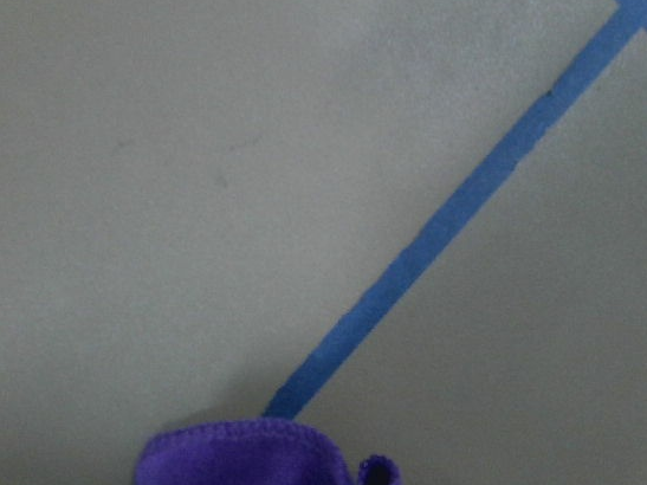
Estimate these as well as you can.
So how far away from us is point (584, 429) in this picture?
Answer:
7.1 inches.
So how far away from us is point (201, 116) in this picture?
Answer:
6.9 inches.
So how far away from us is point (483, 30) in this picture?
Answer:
7.2 inches.
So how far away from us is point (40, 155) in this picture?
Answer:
6.8 inches.
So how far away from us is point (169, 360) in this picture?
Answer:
6.9 inches.
